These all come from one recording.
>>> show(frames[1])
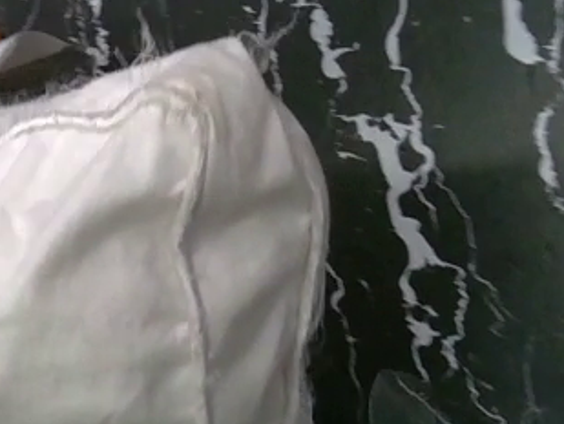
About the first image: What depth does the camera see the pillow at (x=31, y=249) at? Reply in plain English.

Along the camera's viewing axis, the pillow at (x=31, y=249) is 134 mm out.

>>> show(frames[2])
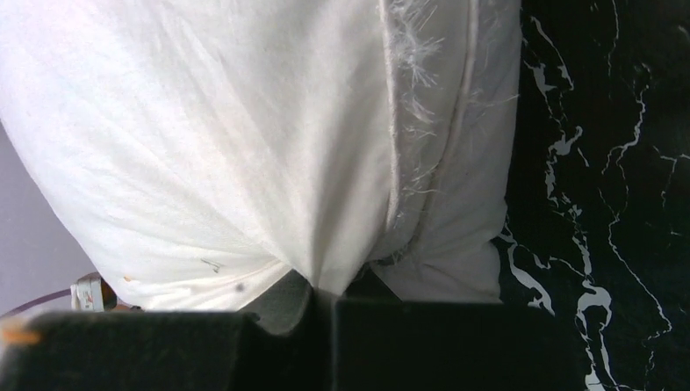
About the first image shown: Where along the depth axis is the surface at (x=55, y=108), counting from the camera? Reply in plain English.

The estimated depth of the surface at (x=55, y=108) from the camera is 147 mm.

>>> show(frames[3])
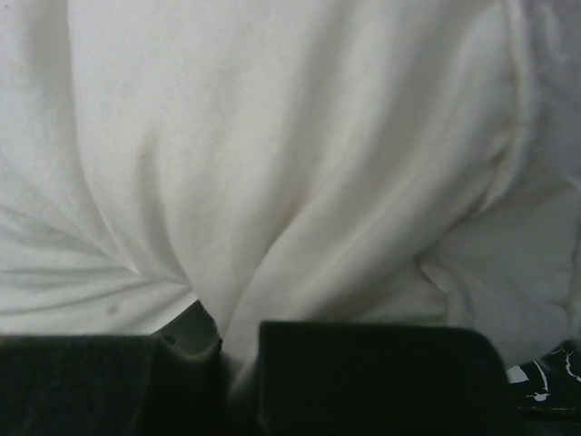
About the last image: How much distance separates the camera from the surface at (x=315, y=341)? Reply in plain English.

The camera sees the surface at (x=315, y=341) at a depth of 34 mm.

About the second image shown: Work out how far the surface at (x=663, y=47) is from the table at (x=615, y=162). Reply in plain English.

The actual distance between the surface at (x=663, y=47) and the table at (x=615, y=162) is close to 56 mm.

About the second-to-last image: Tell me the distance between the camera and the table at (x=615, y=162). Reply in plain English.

Measured from the camera, the table at (x=615, y=162) is 191 mm away.

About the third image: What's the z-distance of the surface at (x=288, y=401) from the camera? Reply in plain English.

The image puts the surface at (x=288, y=401) at a depth of 31 mm.

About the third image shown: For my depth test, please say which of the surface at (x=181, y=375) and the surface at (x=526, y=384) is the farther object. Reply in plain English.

Ranking the surface at (x=181, y=375) and the surface at (x=526, y=384) by depth, the farther comes out as the surface at (x=526, y=384).

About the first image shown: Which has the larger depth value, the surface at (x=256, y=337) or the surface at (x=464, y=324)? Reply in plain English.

Measured from the camera, the farther of the surface at (x=256, y=337) and the surface at (x=464, y=324) is the surface at (x=464, y=324).

